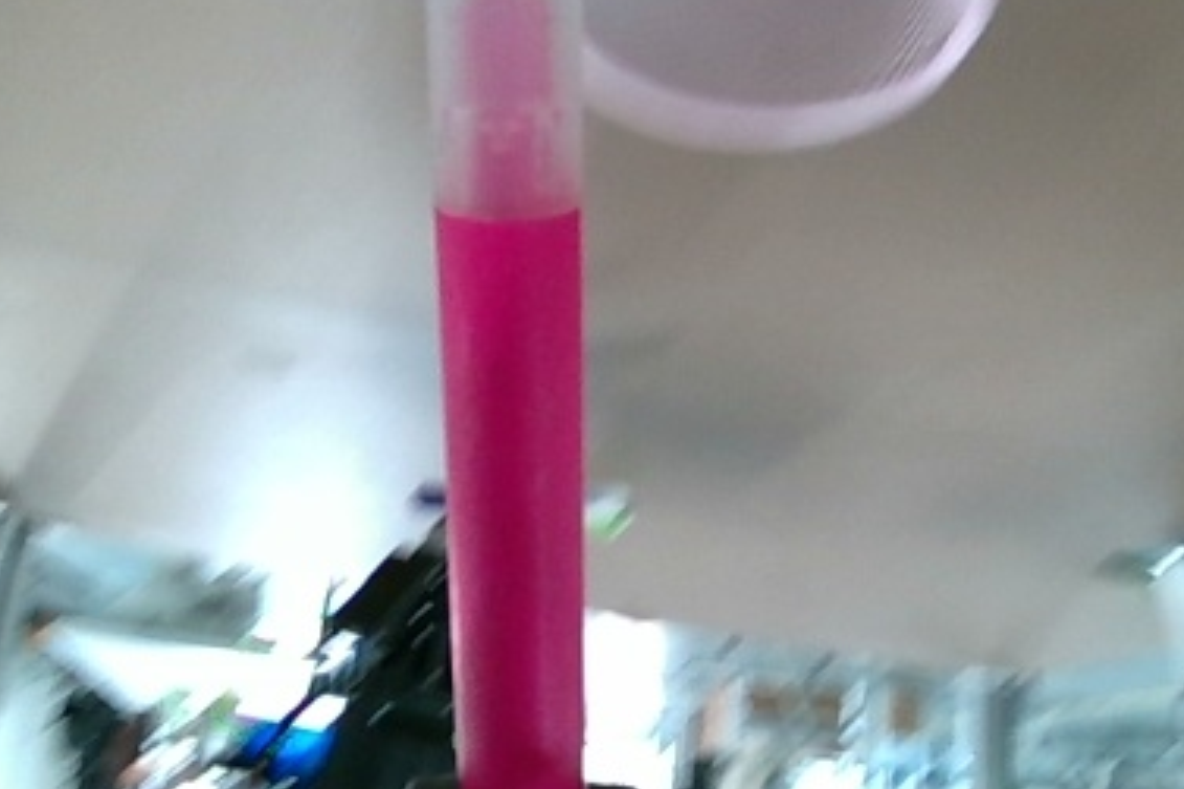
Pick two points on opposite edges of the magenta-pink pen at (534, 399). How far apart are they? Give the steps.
Actual span: about 1.5 cm
Edges: (444, 401), (585, 399)
Span in pixels = sqrt((585 - 444)^2 + (401 - 399)^2) = 141 px
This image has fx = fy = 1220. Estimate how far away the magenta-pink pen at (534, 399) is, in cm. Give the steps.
Depth = focal length * actual span / span in pixels = 1220 * 1.5 / 141 = 13.0 cm
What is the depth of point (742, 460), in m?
0.805
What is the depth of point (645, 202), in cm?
50.0
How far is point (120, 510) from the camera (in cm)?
116.2
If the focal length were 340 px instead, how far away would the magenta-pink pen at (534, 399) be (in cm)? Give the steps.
Depth = focal length * actual span / span in pixels = 340 * 1.5 / 141 = 3.6 cm
